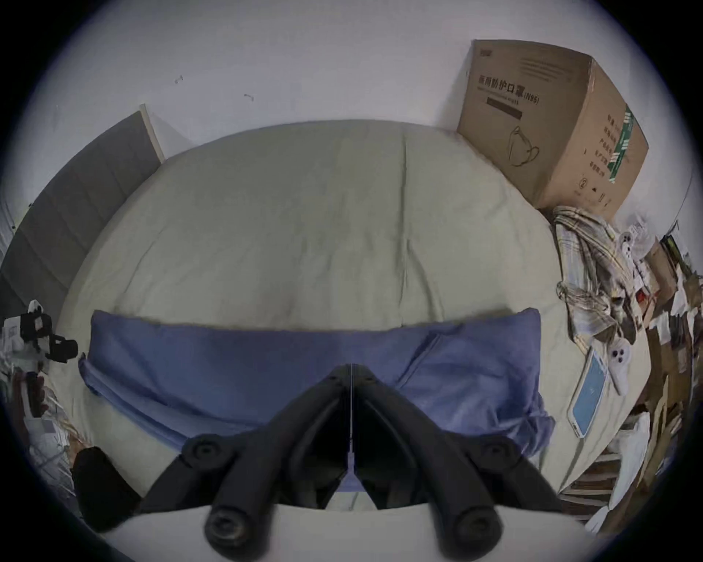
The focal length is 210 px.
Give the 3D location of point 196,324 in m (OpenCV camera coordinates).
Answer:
(-0.197, 0.055, 0.213)

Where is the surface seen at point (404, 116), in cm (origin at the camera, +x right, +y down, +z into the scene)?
(22.9, -71.6, 70.2)

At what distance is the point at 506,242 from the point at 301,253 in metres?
0.35

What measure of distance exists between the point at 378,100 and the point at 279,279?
2.853 ft

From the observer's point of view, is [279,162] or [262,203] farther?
[279,162]

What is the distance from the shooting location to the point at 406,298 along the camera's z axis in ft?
0.79

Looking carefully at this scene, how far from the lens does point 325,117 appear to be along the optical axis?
704 millimetres

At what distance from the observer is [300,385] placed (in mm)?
177

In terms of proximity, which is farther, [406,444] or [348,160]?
[348,160]

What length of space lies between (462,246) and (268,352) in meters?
0.30

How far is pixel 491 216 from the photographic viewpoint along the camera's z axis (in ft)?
1.12

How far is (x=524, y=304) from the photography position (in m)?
0.24

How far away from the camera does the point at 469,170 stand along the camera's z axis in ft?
1.49

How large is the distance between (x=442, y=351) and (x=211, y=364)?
247mm

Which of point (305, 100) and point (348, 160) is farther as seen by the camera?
point (305, 100)

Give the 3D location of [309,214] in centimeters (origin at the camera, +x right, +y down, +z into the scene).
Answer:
(-6.8, -10.9, 32.3)

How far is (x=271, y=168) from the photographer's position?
1.407ft

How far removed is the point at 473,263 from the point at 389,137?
0.52 metres

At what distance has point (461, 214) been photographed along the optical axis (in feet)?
1.10

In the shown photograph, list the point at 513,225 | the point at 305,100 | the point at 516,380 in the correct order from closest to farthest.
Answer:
the point at 516,380 → the point at 513,225 → the point at 305,100

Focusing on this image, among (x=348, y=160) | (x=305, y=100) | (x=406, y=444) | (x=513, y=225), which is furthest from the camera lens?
(x=305, y=100)

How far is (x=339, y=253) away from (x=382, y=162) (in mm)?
305

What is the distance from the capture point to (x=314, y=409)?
0.07m
